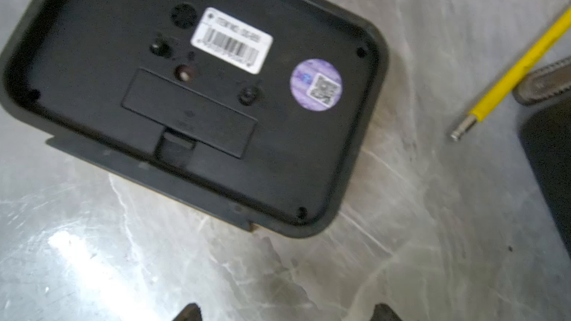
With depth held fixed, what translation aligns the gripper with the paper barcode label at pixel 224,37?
left by 2.9 centimeters; up by 9.0 centimeters
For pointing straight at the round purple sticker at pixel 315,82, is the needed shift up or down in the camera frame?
up
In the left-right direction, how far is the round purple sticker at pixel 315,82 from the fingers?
right by 1.2 centimeters
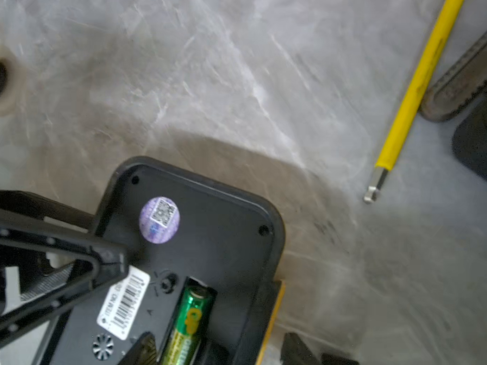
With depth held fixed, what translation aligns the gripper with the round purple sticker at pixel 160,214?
left by 3.2 centimeters; up by 2.7 centimeters
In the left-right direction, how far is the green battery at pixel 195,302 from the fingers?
left by 1.1 centimeters
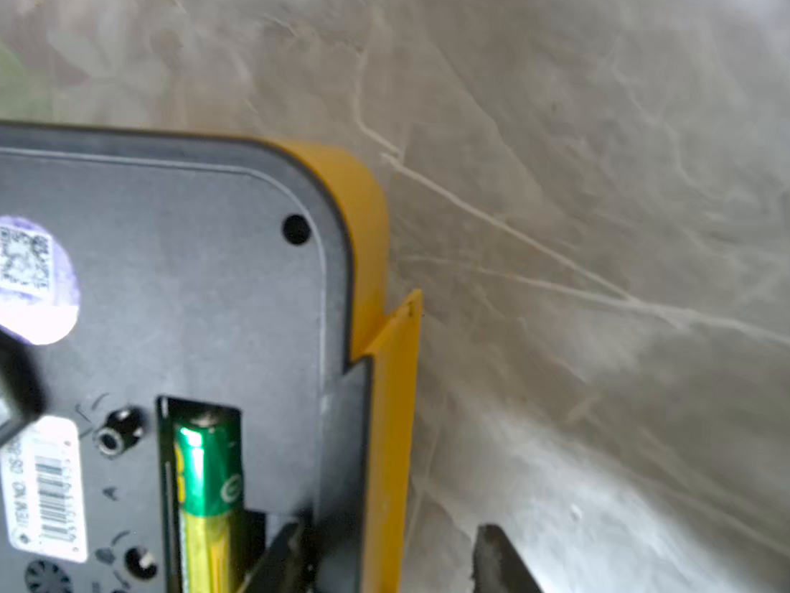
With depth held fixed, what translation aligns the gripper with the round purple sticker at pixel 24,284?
left by 6.8 centimeters; up by 4.6 centimeters
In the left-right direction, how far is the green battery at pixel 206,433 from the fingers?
left by 3.4 centimeters
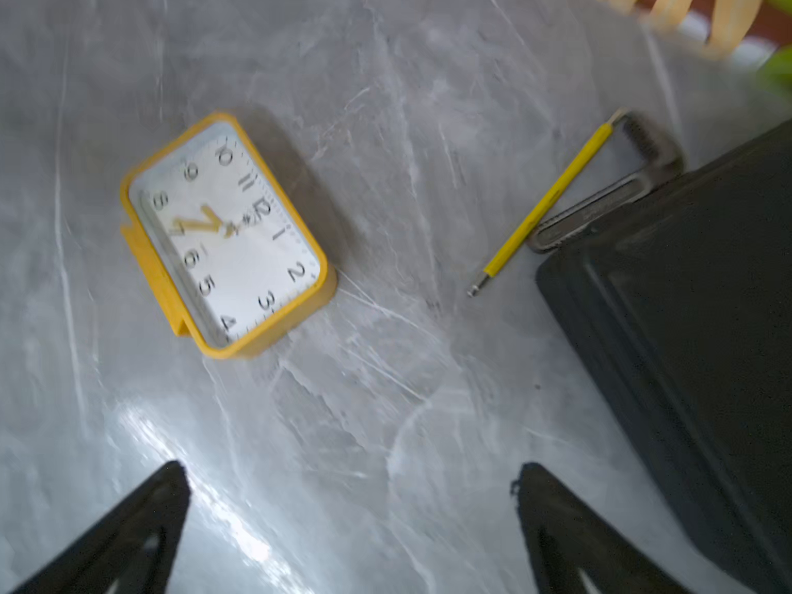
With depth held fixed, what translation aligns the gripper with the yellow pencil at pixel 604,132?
right by 18.7 centimeters; up by 6.6 centimeters
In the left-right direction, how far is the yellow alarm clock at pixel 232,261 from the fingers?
left by 8.2 centimeters
